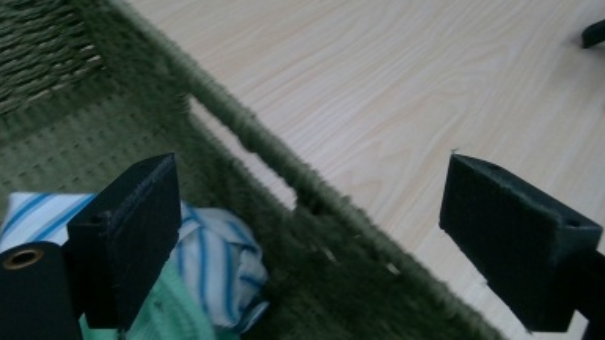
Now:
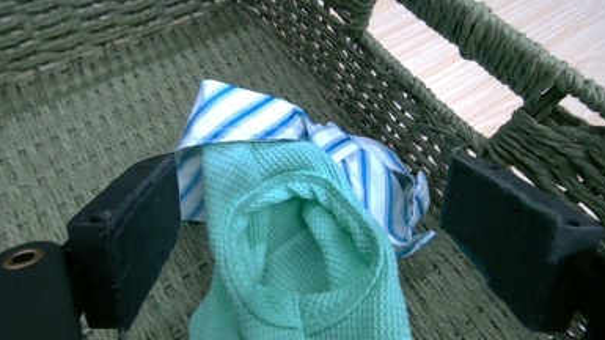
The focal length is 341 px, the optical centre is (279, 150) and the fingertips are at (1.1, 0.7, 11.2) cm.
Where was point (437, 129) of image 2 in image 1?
[257, 204]
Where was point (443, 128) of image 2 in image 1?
[261, 203]
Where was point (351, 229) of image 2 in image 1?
[180, 322]
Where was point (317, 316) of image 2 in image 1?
out of view
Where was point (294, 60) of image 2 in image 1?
[157, 127]
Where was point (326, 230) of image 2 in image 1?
[162, 322]
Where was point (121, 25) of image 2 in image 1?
out of view
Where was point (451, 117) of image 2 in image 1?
[266, 194]
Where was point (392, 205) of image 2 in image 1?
[231, 281]
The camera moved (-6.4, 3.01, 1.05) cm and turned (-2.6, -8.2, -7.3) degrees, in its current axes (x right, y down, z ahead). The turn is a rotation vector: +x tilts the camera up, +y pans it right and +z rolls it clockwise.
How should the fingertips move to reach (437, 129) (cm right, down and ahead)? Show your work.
Same point in image 1: (257, 204)
Lens distortion: small
Without the rotation = (257, 204) rotated by (2.6, 8.2, 7.3) degrees = (300, 188)
Shift in x = 300 - 437 = -137 px
Pixels from centre = 300 - 279 = 21 px
Depth = (focal length * move right - pixels from centre * move ahead) / shift = (341 * (-6.4) - 21 * 1.05) / (-137) = (-2182.4 - 22.05) / (-137) = -2204.45 / (-137) = 16.1 cm
Right of the camera = (x - centre x) * depth / focal length = (437 - 279) * 16.1 / 341 = 7.5 cm
Down from the camera = (y - centre y) * depth / focal length = (129 - 150) * 16.1 / 341 = -1.0 cm
From the fingertips = (right, down, depth) - fingertips = (7.5, -1.0, 16.1) - (1.1, 0.7, 11.2) = (6.4, -1.7, 4.9) cm
If I closed now, would that point be between the fingertips? no
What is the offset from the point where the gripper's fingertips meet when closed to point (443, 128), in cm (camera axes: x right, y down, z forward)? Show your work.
Same point in image 1: (261, 203)
Lens distortion: small
Without the rotation = (261, 203) rotated by (2.6, 8.2, 7.3) degrees = (304, 188)
Shift in x = 304 - 443 = -139 px
Pixels from centre = 304 - 279 = 25 px
Depth = (focal length * move right - pixels from centre * move ahead) / shift = (341 * (-6.4) - 25 * 1.05) / (-139) = (-2182.4 - 26.25) / (-139) = -2208.65 / (-139) = 15.9 cm
Right of the camera = (x - centre x) * depth / focal length = (443 - 279) * 15.9 / 341 = 7.6 cm
Down from the camera = (y - centre y) * depth / focal length = (128 - 150) * 15.9 / 341 = -1.0 cm
From the fingertips = (right, down, depth) - fingertips = (7.6, -1.0, 15.9) - (1.1, 0.7, 11.2) = (6.5, -1.7, 4.7) cm
If I closed now, would that point be between the fingertips? no
